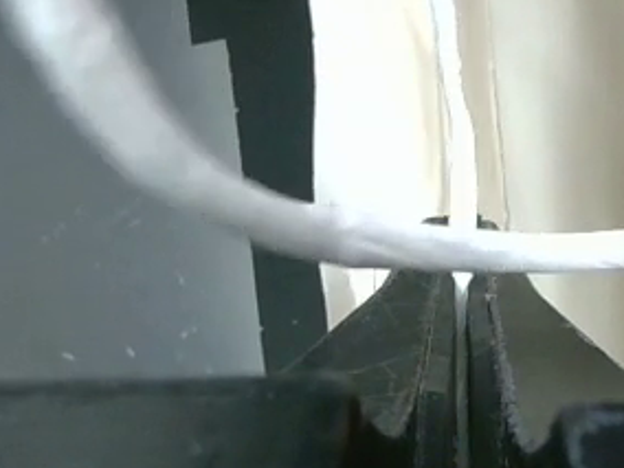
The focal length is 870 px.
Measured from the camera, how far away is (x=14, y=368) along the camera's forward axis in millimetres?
467

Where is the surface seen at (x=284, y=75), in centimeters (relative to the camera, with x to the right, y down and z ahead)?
(-1.3, -7.5, 41.3)

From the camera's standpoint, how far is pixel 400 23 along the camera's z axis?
0.197 m

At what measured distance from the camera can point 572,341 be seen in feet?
0.302

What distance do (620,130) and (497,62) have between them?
0.175 ft

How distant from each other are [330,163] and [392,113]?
0.066ft

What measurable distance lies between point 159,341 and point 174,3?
164 mm

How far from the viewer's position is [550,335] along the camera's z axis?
9.4cm

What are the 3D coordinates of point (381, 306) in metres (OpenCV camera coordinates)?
(0.009, 0.009, 0.106)

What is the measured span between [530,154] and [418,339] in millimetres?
148

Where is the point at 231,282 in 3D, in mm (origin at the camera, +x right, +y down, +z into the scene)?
(-36, 22, 427)

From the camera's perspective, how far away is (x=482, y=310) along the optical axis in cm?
10.5

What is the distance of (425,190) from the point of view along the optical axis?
0.190 metres

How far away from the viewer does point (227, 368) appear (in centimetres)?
42.9

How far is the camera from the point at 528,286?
0.364 ft

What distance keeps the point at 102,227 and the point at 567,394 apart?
39.1 centimetres

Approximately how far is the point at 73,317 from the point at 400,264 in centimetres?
35.9

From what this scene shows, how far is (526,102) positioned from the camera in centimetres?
23.0
